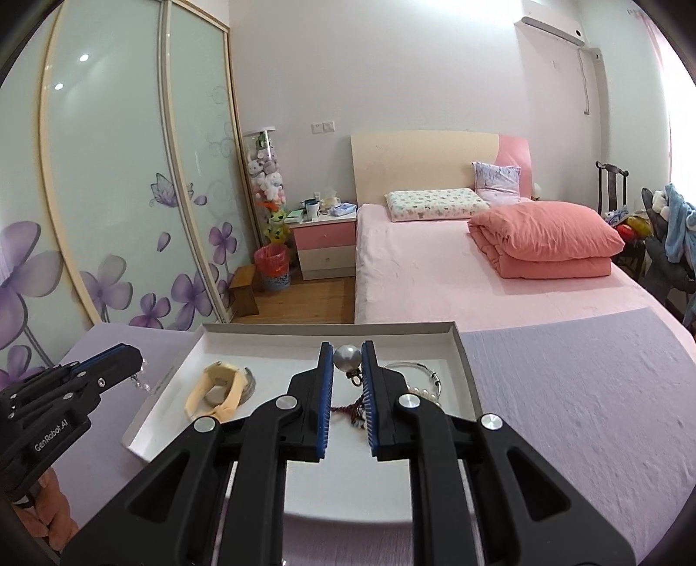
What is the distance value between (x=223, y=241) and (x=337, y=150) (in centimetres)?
107.4

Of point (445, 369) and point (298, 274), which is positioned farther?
point (298, 274)

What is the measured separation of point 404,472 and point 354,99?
2.126m

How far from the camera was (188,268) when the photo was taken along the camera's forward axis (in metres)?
1.295

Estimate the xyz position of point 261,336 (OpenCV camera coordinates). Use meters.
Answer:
(-0.107, 0.067, 0.317)

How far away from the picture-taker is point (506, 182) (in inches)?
65.78

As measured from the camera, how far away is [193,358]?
0.974ft

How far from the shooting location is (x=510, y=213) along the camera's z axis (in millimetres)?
984

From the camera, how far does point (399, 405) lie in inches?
2.92

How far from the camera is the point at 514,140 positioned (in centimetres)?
164.0

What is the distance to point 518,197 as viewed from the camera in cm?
165.0

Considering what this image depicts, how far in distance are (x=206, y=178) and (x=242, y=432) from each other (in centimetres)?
175.3

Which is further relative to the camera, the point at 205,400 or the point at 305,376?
the point at 205,400

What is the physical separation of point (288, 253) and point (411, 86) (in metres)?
1.601

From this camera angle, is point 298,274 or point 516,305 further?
point 298,274

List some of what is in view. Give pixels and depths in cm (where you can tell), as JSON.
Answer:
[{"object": "pearl earring", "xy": [347, 357], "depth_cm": 11.9}, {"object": "tan watch band", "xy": [217, 388]}, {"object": "shallow white tray", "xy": [460, 348], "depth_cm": 24.7}]

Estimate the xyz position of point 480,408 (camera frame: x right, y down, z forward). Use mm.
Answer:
(107, 101, 180)

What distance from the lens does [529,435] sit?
171mm
